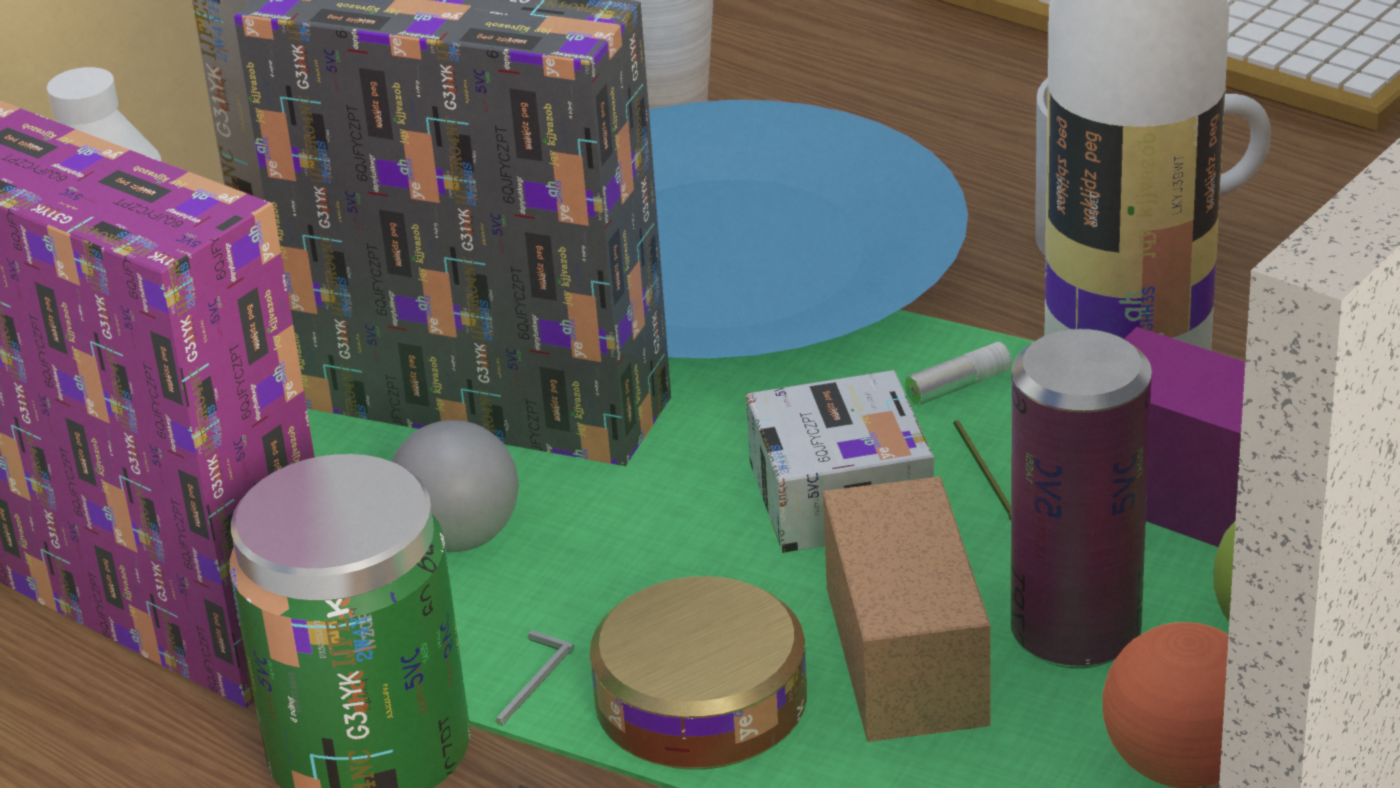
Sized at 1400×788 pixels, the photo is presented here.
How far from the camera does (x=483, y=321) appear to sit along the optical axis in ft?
4.140

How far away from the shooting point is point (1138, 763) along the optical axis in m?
1.068

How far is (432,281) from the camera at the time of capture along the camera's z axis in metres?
1.260

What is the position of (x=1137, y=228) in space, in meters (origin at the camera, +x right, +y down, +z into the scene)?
(0.189, -0.071, 1.233)

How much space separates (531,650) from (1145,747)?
26.4 cm

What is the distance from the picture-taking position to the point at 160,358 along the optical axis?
1067 mm

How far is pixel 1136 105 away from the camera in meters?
1.199

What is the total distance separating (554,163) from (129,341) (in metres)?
0.212

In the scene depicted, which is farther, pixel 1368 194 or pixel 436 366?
pixel 436 366

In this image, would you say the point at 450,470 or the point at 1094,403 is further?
the point at 450,470

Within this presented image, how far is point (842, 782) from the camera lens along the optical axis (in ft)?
3.616

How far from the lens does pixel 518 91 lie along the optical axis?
1.184 meters

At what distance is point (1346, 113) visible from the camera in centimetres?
149.5

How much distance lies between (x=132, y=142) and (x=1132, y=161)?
0.456 metres

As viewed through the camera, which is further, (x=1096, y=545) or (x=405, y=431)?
(x=405, y=431)

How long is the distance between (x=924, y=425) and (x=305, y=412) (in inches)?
12.02

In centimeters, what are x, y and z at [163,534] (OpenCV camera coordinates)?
(-21.2, 5.6, 113.0)
